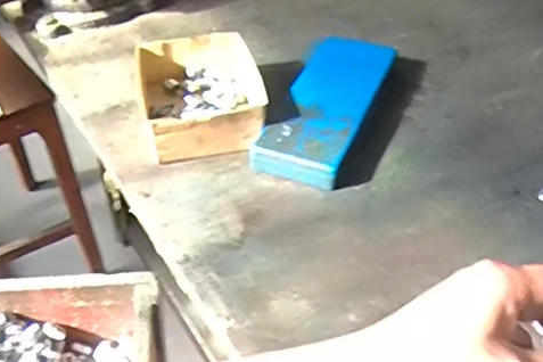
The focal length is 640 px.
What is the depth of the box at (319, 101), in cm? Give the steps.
Edges: (353, 39), (287, 179)
Actual size ≈ 16.7 cm
Apparent size = √((353 - 287)² + (179 - 39)²) = 155 px
Distance from the camera = focal length · actual size / apparent size = 640 · 16.7 / 155 = 69.0 cm
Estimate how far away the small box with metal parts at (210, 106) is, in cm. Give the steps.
Edges: (140, 105), (264, 84)
Actual size ≈ 13.7 cm
Apparent size = √((264 - 140)² + (105 - 84)²) = 126 px
Distance from the camera = focal length · actual size / apparent size = 640 · 13.7 / 126 = 69.6 cm
